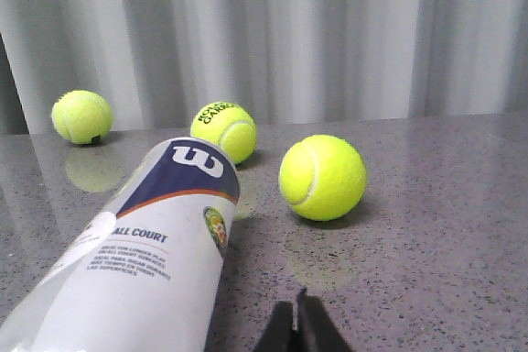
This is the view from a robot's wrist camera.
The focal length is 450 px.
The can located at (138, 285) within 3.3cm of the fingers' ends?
nope

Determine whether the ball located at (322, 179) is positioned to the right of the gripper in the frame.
yep

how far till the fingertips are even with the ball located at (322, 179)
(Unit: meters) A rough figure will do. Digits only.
0.20

